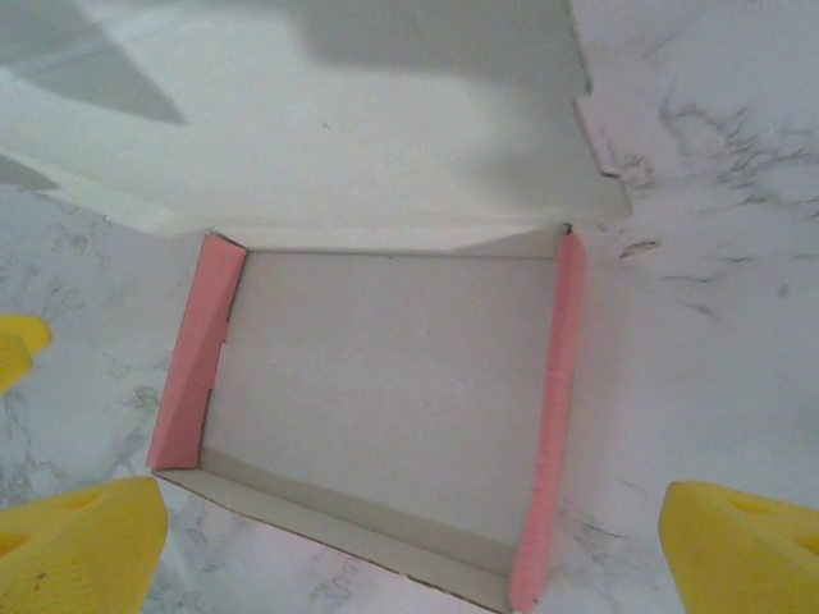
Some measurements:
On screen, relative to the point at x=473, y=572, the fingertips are higher.
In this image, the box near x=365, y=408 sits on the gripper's left.
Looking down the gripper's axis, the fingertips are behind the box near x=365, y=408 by 12.6 centimeters.
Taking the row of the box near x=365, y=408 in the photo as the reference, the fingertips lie below it.
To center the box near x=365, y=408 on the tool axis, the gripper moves 2.3 centimeters to the left and 6.8 centimeters down.
